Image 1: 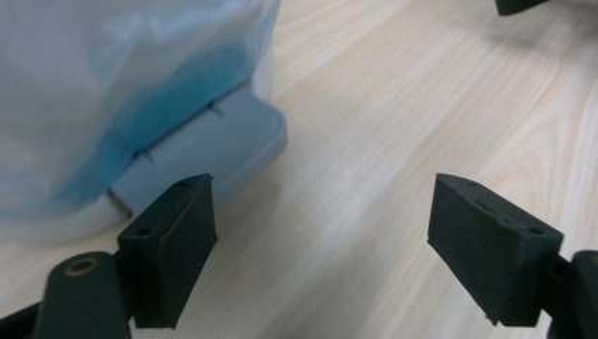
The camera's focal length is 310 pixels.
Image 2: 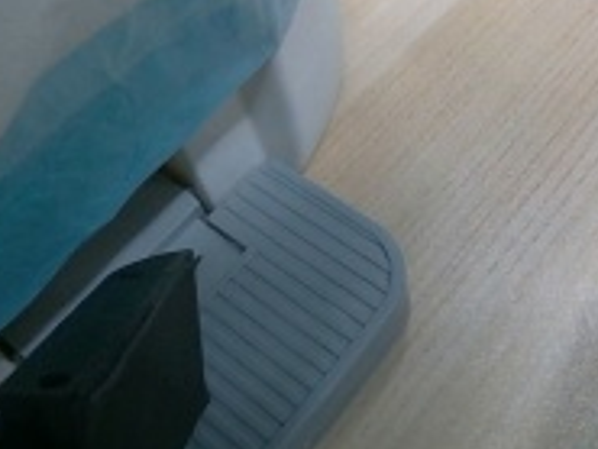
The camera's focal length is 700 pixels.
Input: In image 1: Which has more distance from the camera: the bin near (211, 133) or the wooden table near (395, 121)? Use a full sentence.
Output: Between the bin near (211, 133) and the wooden table near (395, 121), the one that lies farther from the camera is the wooden table.
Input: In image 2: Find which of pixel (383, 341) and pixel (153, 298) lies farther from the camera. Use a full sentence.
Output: Of pixel (383, 341) and pixel (153, 298), the one sitting further away is pixel (383, 341).
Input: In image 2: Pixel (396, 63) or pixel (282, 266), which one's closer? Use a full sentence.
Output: Between pixel (282, 266) and pixel (396, 63), the one closer to the camera is pixel (282, 266).
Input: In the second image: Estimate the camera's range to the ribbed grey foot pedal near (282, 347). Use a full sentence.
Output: Measured from the camera, the ribbed grey foot pedal near (282, 347) is 11.3 cm away.
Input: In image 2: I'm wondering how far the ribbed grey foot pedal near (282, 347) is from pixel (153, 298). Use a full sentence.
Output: The ribbed grey foot pedal near (282, 347) lies at a distance from pixel (153, 298) of about 3.6 cm.
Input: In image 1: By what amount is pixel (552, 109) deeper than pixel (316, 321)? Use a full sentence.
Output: Pixel (552, 109) sits deeper in the scene than pixel (316, 321), by 7.2 cm.
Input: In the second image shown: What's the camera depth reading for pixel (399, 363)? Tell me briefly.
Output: The scene depth at pixel (399, 363) is 11.6 cm.
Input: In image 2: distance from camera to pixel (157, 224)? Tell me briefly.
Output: Pixel (157, 224) appears at a camera distance of 12.4 cm.
